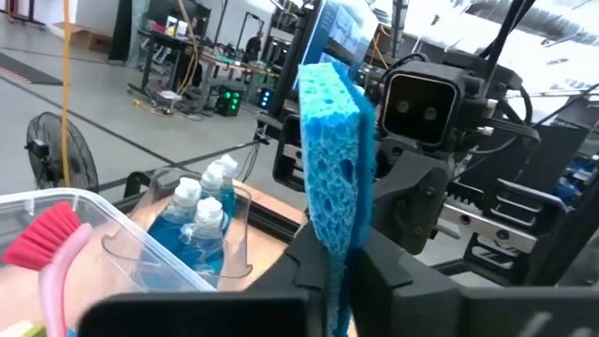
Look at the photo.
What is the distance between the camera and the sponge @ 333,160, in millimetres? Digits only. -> 71
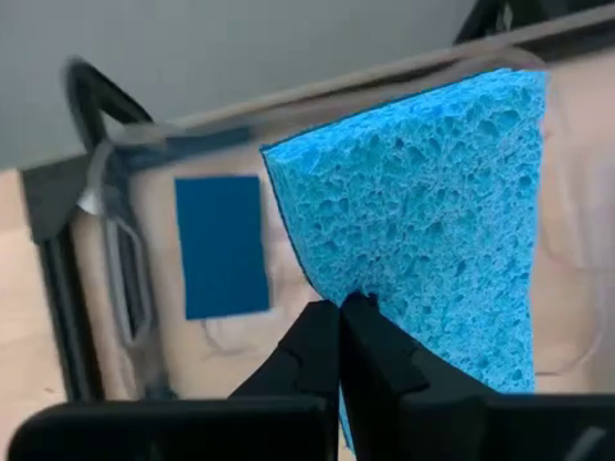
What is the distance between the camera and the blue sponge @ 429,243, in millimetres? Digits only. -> 106
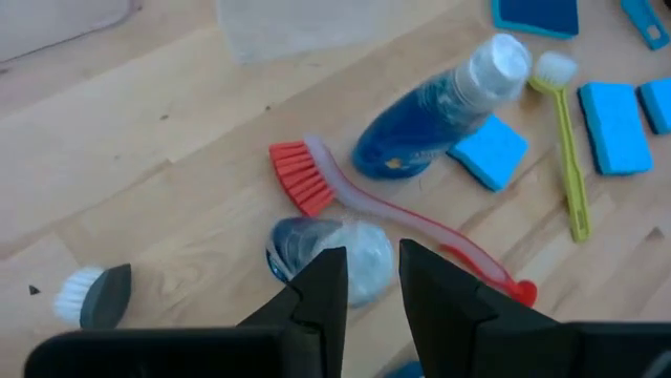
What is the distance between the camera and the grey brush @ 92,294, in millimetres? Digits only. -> 212
